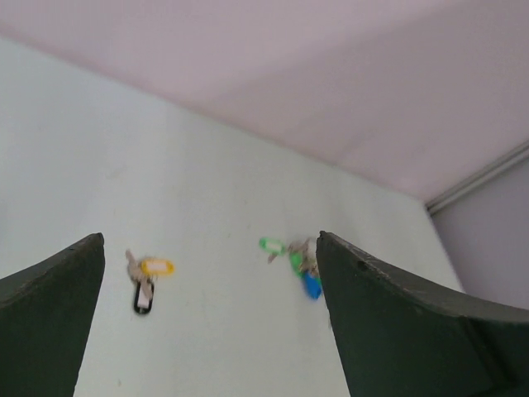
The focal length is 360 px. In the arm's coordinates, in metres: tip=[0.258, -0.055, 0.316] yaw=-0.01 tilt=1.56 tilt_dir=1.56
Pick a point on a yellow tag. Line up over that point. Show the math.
Yellow tag: at (154, 266)
Where the gripper would land: (80, 389)
Offset right in the image: about 0.062 m
Offset up in the image: about 0.156 m
Image right, in the arm's axes = (cos(yaw), sin(yaw)) = (cos(-0.01), sin(-0.01)) = (1.000, -0.010)
Image up, in the arm's axes = (-sin(yaw), cos(yaw)) = (0.010, 1.000)
Move = offset right * image right + offset up * image up = 0.062 * (1.000, -0.010) + 0.156 * (0.010, 1.000) = (0.064, 0.155) m
New position = tip + move = (0.258, -0.055) + (0.064, 0.155) = (0.322, 0.100) m
Distance to move = sqrt(0.064^2 + 0.155^2) = 0.168 m
Already lined up (within 0.02 m)? 0.168 >= 0.02, so no
